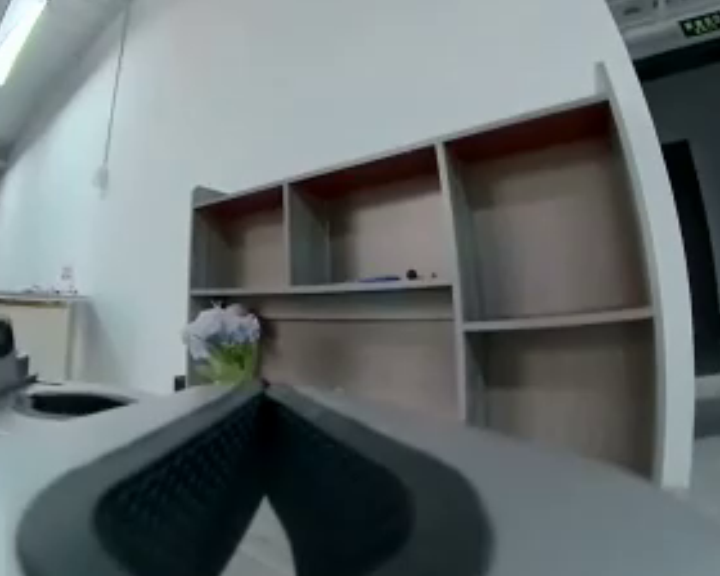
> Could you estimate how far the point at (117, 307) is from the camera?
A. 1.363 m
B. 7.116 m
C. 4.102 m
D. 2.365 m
A
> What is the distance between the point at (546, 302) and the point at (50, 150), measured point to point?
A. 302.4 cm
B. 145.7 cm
A
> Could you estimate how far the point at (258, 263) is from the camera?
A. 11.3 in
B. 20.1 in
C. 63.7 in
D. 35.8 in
D
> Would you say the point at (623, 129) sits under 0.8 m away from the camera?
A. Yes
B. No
A
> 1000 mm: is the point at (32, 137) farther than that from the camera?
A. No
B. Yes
B
